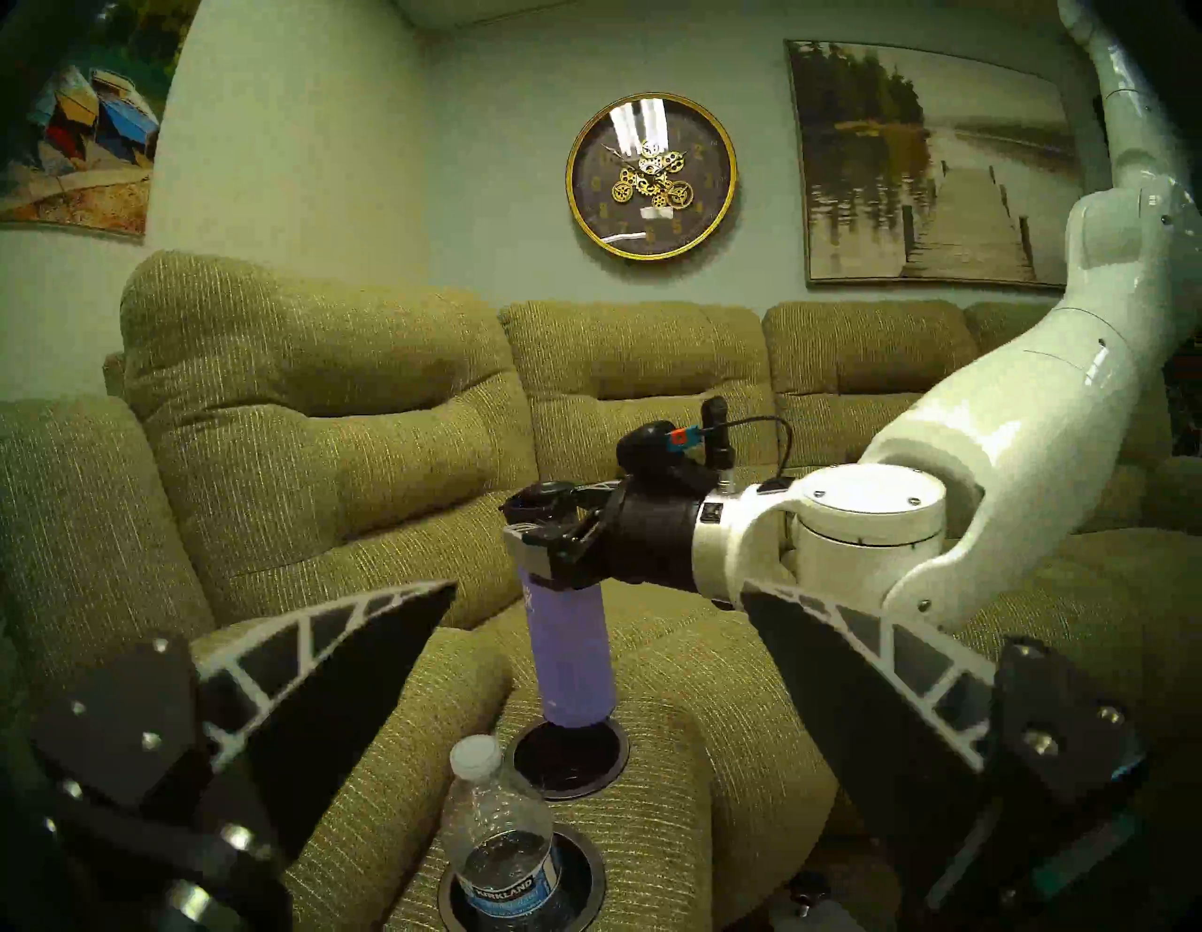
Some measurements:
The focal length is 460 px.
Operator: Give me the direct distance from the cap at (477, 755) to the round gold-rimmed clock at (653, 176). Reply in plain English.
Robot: A string stretched from the cap at (477, 755) to the round gold-rimmed clock at (653, 176) would measure 1.770 m.
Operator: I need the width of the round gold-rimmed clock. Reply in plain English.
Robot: The round gold-rimmed clock is approximately 0.602 m in width.
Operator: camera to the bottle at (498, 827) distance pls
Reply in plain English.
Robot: The bottle at (498, 827) lies at roughly 0.228 m from the camera.
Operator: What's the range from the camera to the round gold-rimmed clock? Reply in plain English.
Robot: From the viewpoint of this photo, the round gold-rimmed clock is 1.534 m away.
